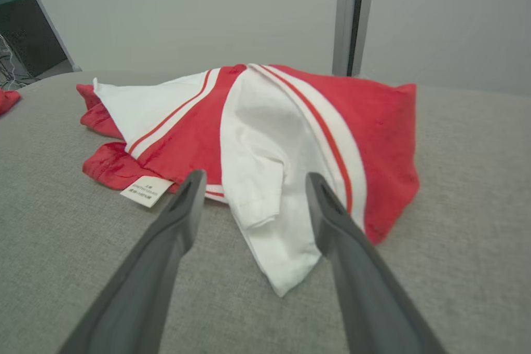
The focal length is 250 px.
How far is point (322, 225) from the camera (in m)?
0.08
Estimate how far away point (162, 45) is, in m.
0.75
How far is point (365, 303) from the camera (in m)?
0.06
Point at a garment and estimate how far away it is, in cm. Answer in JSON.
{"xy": [260, 123], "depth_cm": 17.0}
